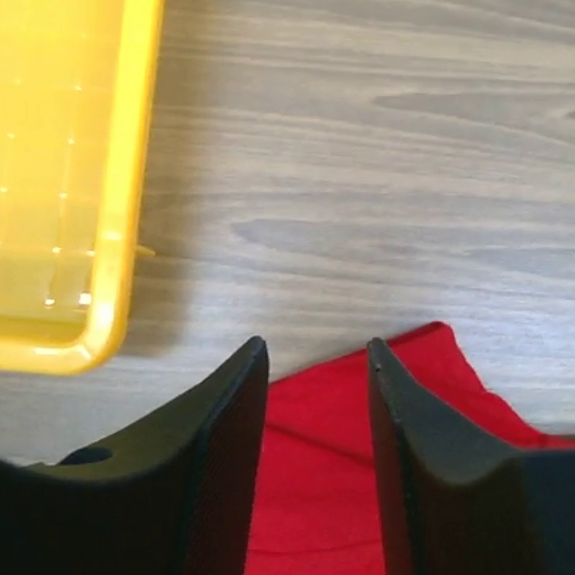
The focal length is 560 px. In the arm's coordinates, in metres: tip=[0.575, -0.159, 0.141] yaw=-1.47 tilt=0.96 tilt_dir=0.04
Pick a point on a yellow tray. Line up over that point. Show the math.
Yellow tray: at (16, 36)
Where the gripper would land: (303, 341)
Gap right in the picture: about -0.136 m
Gap up in the picture: about 0.142 m
Picture right, in the arm's axes = (cos(yaw), sin(yaw)) = (cos(-1.47), sin(-1.47)) = (0.101, -0.995)
Picture up, in the arm's axes = (-sin(yaw), cos(yaw)) = (0.995, 0.101)
Move = gap right * picture right + gap up * picture up = -0.136 * (0.101, -0.995) + 0.142 * (0.995, 0.101) = (0.128, 0.150) m
New position = tip + move = (0.575, -0.159) + (0.128, 0.150) = (0.703, -0.009) m
Length of the move = sqrt(0.128^2 + 0.150^2) = 0.197 m
Lined up to begin with (within 0.02 m)? 0.197 >= 0.02, so no
